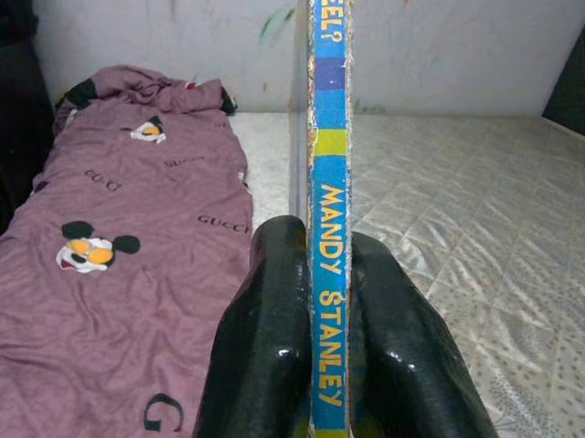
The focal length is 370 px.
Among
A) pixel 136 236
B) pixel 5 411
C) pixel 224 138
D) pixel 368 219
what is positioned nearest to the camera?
pixel 5 411

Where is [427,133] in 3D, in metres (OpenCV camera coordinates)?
(0.436, -0.291, 1.245)

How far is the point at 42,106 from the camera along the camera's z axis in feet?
3.460

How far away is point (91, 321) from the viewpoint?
48.8 centimetres

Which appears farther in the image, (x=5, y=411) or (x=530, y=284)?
(x=530, y=284)

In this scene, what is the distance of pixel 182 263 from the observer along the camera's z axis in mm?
588

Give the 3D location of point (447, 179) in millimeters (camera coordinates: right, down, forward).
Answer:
(389, -106, 962)

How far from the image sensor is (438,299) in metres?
0.596

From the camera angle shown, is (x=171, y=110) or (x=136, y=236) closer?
(x=136, y=236)

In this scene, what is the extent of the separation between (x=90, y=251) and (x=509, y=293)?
69.9 cm

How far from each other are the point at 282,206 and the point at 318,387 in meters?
0.733

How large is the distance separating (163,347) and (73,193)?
1.428ft

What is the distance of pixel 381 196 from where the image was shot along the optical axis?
0.854 meters

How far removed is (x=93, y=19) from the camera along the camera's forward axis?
3.381 feet

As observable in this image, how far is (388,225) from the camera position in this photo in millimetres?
760

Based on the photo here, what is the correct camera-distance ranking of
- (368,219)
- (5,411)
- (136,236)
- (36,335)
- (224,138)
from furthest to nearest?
(224,138)
(368,219)
(136,236)
(36,335)
(5,411)

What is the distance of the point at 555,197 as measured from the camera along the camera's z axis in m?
0.937

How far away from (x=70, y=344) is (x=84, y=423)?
117mm

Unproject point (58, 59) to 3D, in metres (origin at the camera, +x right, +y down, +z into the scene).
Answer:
(-0.701, -0.467, 1.065)

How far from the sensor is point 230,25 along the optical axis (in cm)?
111.6

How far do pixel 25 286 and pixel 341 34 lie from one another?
0.625 metres

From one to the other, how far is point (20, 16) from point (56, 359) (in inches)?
32.11

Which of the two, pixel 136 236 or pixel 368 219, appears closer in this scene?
pixel 136 236
